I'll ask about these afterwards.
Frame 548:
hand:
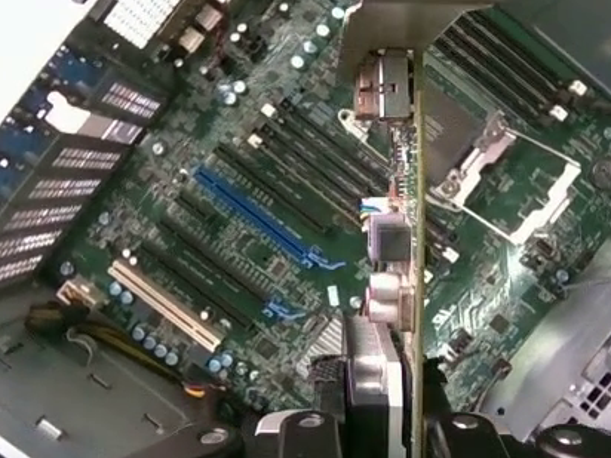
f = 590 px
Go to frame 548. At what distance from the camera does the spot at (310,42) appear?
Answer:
14.8 inches.
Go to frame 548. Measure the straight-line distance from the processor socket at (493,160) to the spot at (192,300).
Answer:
8.5 inches.
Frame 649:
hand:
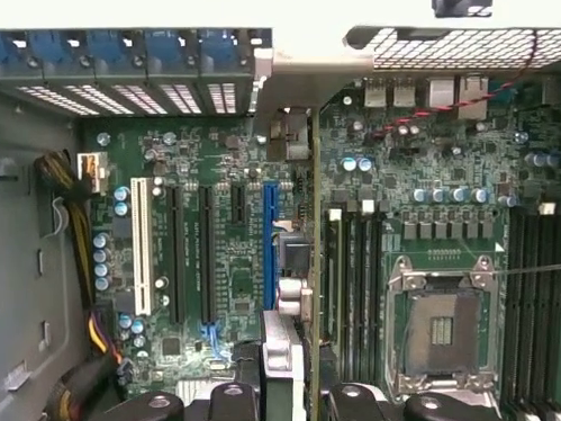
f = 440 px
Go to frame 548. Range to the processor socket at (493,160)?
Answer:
14.4 inches.
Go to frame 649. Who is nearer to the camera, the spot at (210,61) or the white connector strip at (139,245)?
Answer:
The spot at (210,61).
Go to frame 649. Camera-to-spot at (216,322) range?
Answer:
11.2 inches.
